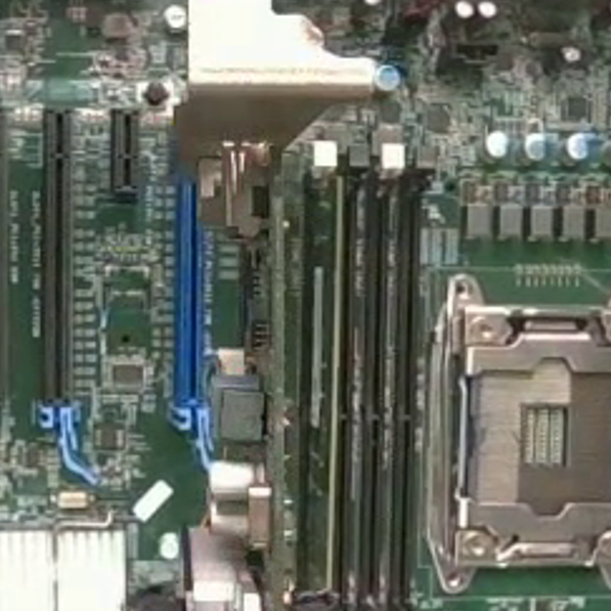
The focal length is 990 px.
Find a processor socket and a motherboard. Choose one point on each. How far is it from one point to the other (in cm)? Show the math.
Processor socket: pixel (541, 390), depth ≈ 31.6 cm
Motherboard: pixel (453, 353), depth ≈ 31.3 cm
Gap in the image plane ≈ 3.2 cm
Depth gap = 31.6 - 31.3 = 0.3 cm
Straight-line distance = sqrt(gap in the image plane^2 + depth gap^2) = sqrt(3.2^2 + 0.3^2) = 3.2 cm
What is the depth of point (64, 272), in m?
0.30
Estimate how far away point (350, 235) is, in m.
0.31
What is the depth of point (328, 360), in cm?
31.1
